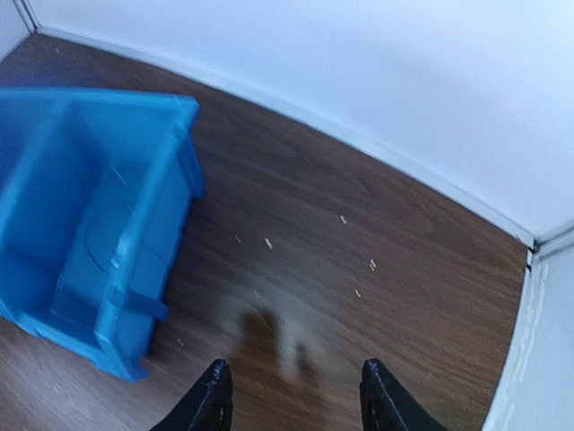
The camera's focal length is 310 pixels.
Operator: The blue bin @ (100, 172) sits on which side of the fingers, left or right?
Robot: left
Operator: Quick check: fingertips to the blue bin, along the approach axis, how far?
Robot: 0.247 m
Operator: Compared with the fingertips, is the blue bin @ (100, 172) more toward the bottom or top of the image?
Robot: top
